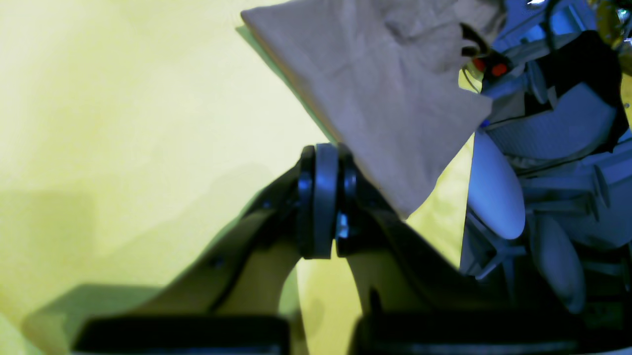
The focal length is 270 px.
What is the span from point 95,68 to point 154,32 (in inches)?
1.42

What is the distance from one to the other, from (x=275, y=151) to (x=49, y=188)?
97 millimetres

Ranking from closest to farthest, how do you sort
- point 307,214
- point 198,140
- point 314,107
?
point 307,214 → point 198,140 → point 314,107

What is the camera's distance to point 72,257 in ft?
0.311

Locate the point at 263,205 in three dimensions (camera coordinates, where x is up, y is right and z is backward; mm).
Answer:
(-8, -18, -85)

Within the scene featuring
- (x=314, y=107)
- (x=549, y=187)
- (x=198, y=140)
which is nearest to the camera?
(x=198, y=140)

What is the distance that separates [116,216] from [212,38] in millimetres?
111

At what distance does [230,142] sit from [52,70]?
2.97 inches

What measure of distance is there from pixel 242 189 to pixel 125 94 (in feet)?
0.221

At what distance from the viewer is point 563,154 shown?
1.209 metres

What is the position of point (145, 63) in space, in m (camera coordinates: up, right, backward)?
(0.057, -0.086, -0.130)

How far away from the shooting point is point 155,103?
0.416ft

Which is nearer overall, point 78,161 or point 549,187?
point 78,161

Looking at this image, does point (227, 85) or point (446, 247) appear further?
point (446, 247)

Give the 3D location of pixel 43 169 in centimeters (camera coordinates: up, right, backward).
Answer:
(0.4, -10.3, -9.7)

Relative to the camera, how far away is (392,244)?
0.068 m

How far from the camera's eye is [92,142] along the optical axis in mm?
108

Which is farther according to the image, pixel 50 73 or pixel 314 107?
pixel 314 107

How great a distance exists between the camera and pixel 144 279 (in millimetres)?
105

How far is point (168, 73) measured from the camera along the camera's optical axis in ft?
0.442

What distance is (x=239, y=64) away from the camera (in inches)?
6.36

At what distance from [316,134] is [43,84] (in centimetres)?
13.2

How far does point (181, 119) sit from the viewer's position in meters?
0.132
